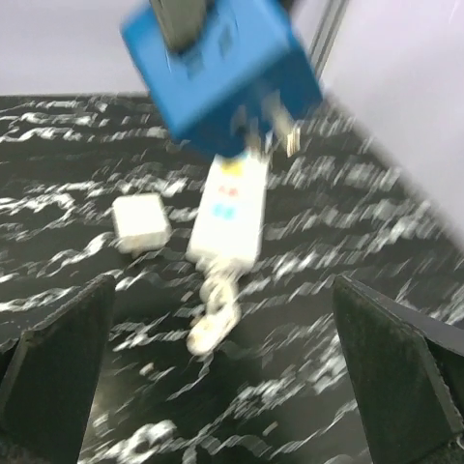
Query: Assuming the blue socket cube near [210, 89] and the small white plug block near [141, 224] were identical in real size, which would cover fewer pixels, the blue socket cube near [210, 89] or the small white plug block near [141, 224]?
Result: the small white plug block
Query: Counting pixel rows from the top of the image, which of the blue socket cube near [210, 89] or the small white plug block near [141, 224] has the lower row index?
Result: the blue socket cube
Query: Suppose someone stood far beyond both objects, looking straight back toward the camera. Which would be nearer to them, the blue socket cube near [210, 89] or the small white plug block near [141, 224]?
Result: the small white plug block
